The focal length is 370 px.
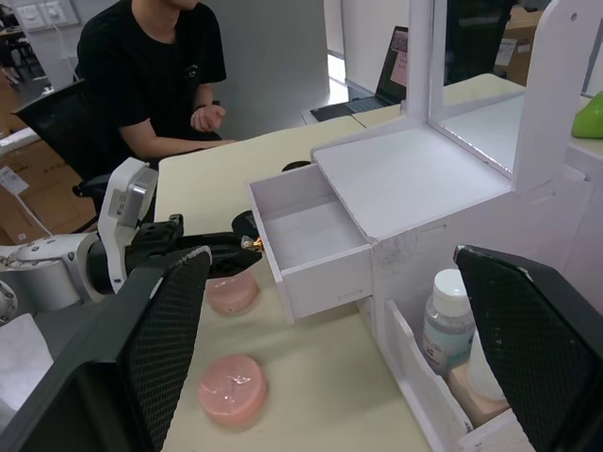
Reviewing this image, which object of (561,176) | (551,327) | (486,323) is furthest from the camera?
(561,176)

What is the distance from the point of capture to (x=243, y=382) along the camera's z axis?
0.309m

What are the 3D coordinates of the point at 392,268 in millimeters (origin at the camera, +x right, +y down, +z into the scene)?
(66, 33, 272)

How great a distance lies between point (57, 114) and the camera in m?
1.034

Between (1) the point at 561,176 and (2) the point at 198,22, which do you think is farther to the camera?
(2) the point at 198,22

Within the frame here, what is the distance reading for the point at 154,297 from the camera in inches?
2.69

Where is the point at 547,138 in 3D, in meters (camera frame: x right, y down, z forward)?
(0.157, -0.054, 0.234)

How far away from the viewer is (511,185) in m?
0.268

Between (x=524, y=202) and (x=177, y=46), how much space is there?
101.9 cm

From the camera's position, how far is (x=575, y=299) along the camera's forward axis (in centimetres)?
6.8

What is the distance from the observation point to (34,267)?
0.284 m

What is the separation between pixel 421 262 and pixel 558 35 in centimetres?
16.0

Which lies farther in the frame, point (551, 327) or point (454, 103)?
point (454, 103)

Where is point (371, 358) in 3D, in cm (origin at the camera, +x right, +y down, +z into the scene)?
(6.0, 11.7, 32.0)

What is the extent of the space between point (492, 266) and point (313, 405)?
0.251 metres

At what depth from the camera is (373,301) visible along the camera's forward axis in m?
0.296

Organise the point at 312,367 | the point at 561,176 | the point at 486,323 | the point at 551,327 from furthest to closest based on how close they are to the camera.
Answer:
the point at 312,367, the point at 561,176, the point at 486,323, the point at 551,327

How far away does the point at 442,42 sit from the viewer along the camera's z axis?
0.333m

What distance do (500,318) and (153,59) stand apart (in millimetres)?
1093

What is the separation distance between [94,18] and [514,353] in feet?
3.785

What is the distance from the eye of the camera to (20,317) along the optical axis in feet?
0.974

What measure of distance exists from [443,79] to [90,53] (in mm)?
909

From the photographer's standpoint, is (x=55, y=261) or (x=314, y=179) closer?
(x=55, y=261)
